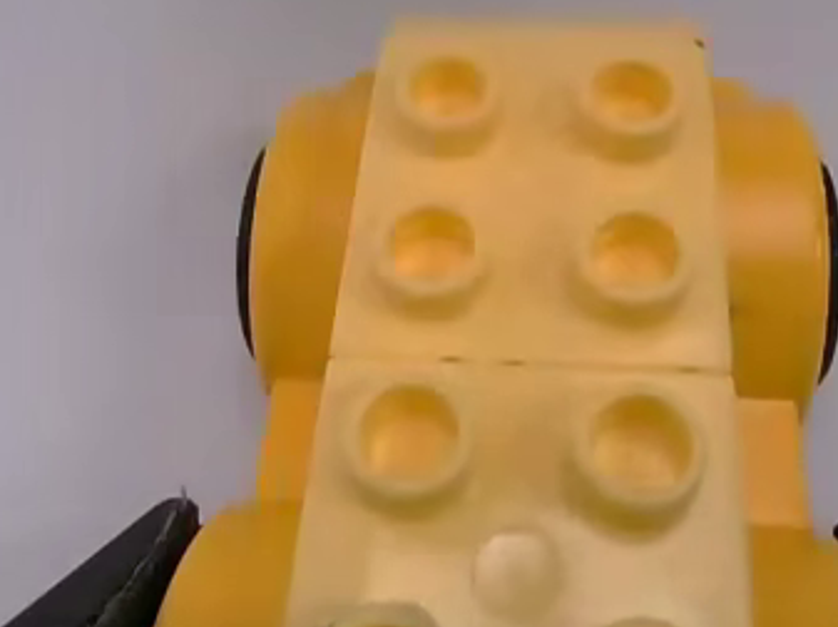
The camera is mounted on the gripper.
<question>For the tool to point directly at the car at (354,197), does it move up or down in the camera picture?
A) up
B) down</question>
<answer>A)</answer>
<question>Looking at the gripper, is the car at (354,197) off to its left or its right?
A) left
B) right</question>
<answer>A)</answer>
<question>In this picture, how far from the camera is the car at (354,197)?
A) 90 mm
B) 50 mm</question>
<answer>A)</answer>
